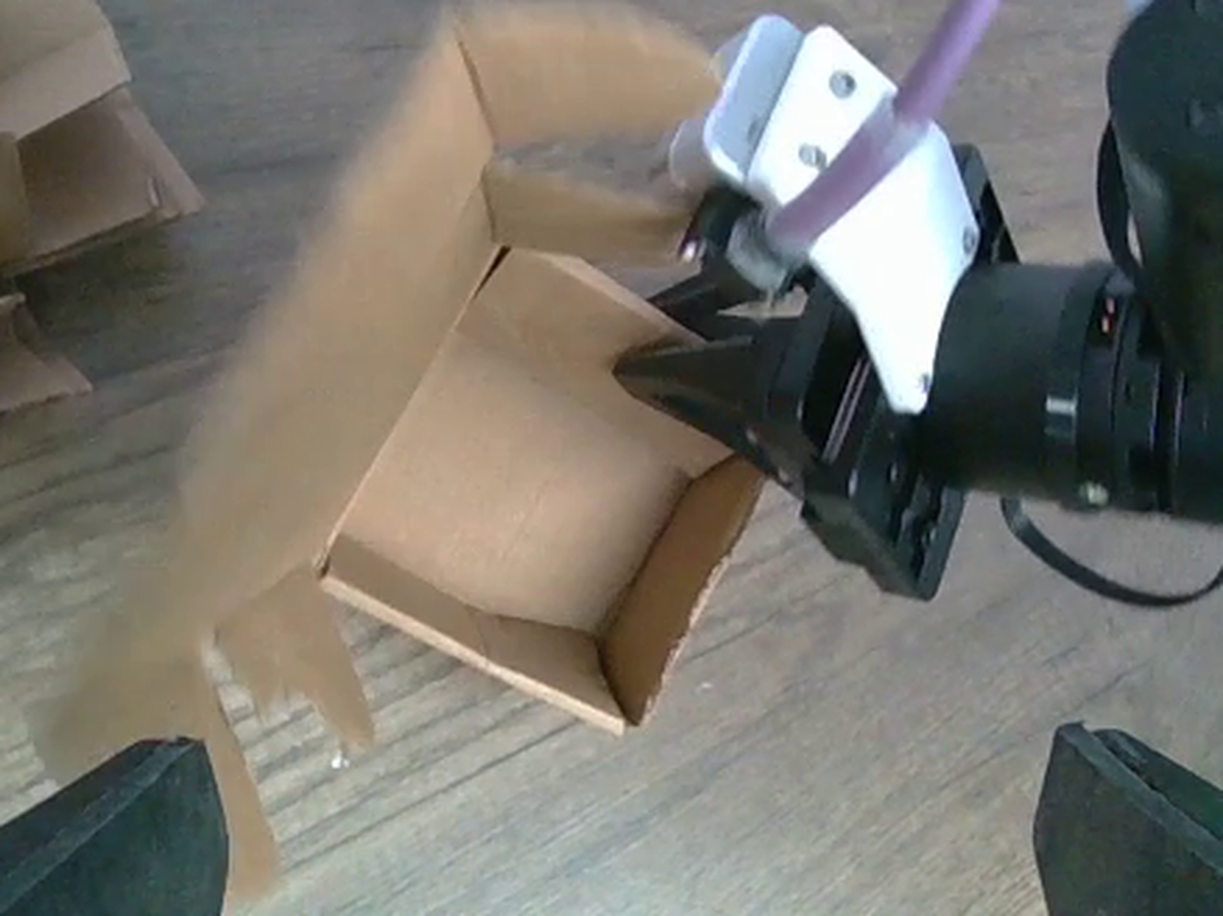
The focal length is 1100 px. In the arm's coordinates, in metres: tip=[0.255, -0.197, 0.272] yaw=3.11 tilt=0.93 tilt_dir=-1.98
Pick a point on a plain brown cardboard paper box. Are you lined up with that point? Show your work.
Plain brown cardboard paper box: pixel (425, 456)
Where the gripper would land, going straight down: (225, 848)
Offset right in the picture ≈ 0.044 m
Offset up in the picture ≈ 0.119 m
Picture right, in the arm's axes = (cos(yaw), sin(yaw)) = (cos(3.11), sin(3.11)) = (-1.000, 0.032)
Picture up, in the arm's axes = (-sin(yaw), cos(yaw)) = (-0.032, -1.000)
Move = offset right · picture right + offset up · picture up = 0.044 · (-1.000, 0.032) + 0.119 · (-0.032, -1.000) = (-0.048, -0.118) m
Target = tip + move = (0.255, -0.197) + (-0.048, -0.118) = (0.207, -0.315) m
Distance to move = √((-0.048)² + (-0.118)²) = 0.127 m
Lined up (within 0.02 m)? 0.127 ≥ 0.02, so no
